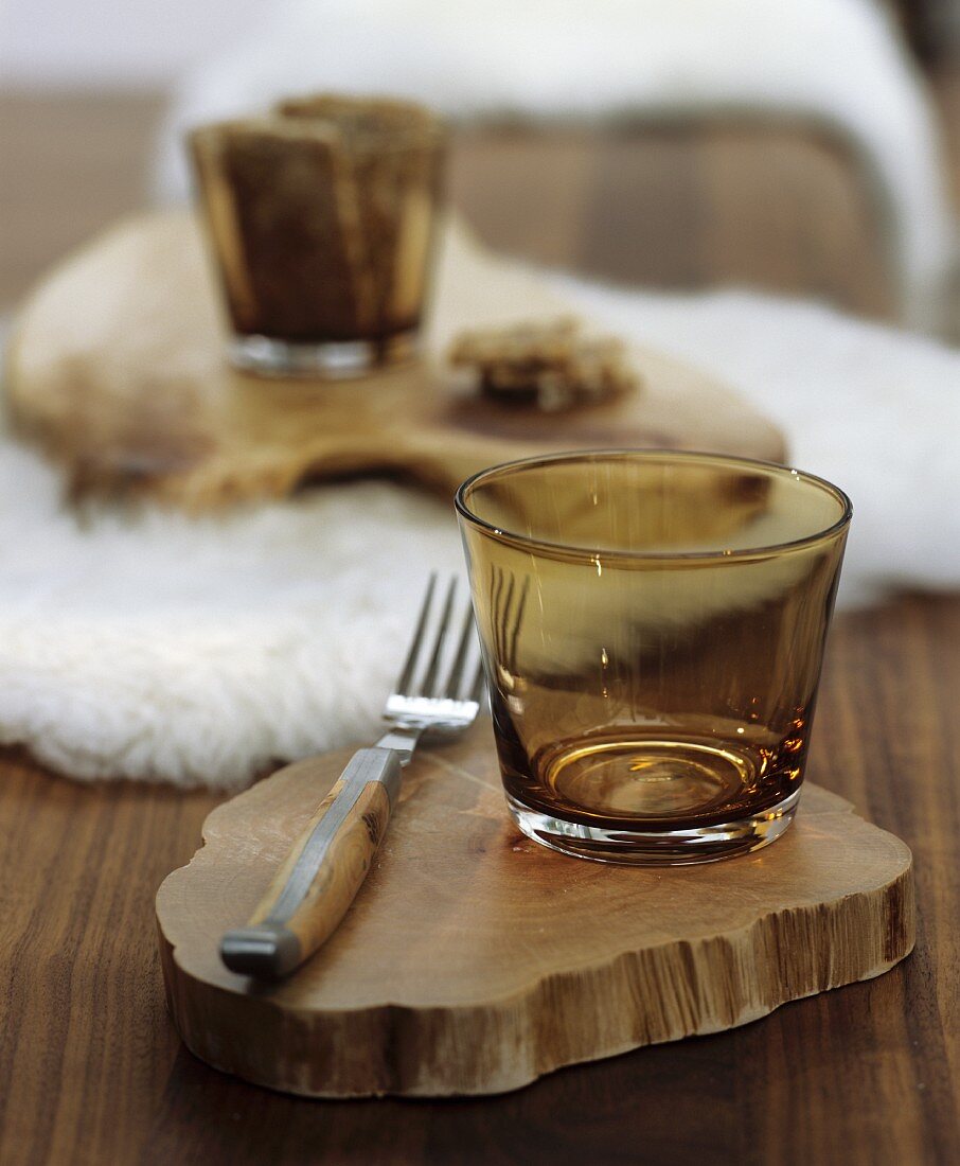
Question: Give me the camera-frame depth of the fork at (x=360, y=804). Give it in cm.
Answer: 52.2 cm or so.

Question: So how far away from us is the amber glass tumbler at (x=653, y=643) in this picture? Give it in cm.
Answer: I'd say 51.8 cm.

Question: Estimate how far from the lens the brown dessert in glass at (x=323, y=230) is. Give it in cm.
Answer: About 88.5 cm from the camera.

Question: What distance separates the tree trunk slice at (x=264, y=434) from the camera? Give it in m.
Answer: Close to 0.820 m.

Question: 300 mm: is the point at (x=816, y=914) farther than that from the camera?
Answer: yes

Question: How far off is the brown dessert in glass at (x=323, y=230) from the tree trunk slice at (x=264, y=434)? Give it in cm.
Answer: approx 10.7 cm

